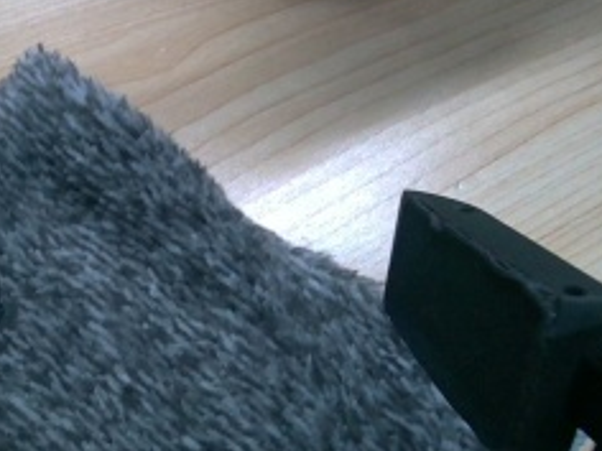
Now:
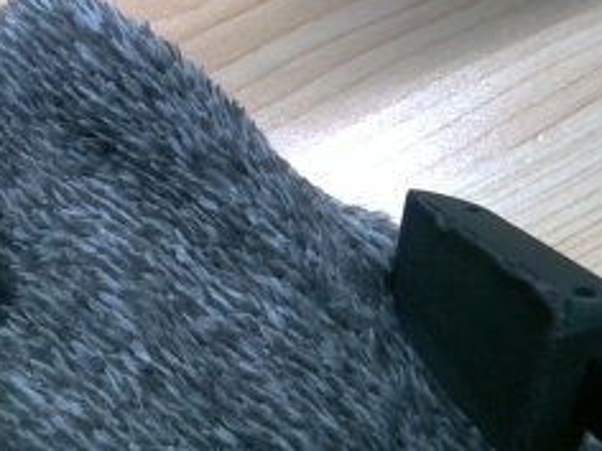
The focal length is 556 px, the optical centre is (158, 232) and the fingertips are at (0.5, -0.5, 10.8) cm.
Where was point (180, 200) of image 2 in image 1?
[151, 245]
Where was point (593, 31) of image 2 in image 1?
[508, 92]
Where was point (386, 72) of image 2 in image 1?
[331, 128]
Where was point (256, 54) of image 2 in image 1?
[218, 112]
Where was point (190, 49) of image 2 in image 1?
[161, 108]
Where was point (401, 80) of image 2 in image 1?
[343, 134]
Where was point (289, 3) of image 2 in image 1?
[248, 66]
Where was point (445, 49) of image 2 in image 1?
[381, 108]
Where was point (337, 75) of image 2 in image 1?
[289, 130]
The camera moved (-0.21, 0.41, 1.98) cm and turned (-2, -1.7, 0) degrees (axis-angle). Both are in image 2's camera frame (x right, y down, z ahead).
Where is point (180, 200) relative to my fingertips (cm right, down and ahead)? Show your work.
In image 1: (151, 245)
Lens distortion: small
Without the rotation = (151, 245) rotated by (2, 1.7, 0) degrees = (167, 226)
Disparity in y = 226 - 200 = 26 px
Pixels from centre = 226 - 232 = -6 px
Depth = (focal length * move down - pixels from centre * move ahead) / disparity = (556 * 0.41 - (-6) * 1.98) / 26 = (227.96 - (-11.88)) / 26 = 239.84 / 26 = 9.2 cm
Right of the camera = (x - centre x) * depth / focal length = (180 - 158) * 9.2 / 556 = 0.4 cm
Down from the camera = (y - centre y) * depth / focal length = (200 - 232) * 9.2 / 556 = -0.5 cm
From the fingertips = (right, down, depth) - fingertips = (0.4, -0.5, 9.2) - (0.5, -0.5, 10.8) = (-0.1, 0.0, -1.6) cm
Would closing now pinch that exact spot? yes
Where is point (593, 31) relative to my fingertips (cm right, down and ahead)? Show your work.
In image 1: (508, 92)
Lens distortion: small
Without the rotation = (508, 92) rotated by (2, 1.7, 0) degrees = (535, 68)
Disparity in x = 535 - 593 = -58 px
Pixels from centre = 535 - 158 = 377 px
Depth = (focal length * move right - pixels from centre * move ahead) / disparity = (556 * (-0.21) - 377 * 1.98) / (-58) = (-116.76 - 746.46) / (-58) = -863.22 / (-58) = 14.9 cm
Right of the camera: about 11.8 cm
Down from the camera: about -5.5 cm
From the fingertips = (right, down, depth) - fingertips = (11.8, -5.5, 14.9) - (0.5, -0.5, 10.8) = (11.3, -5.0, 4.1) cm
Would closing now pinch that exact spot? no
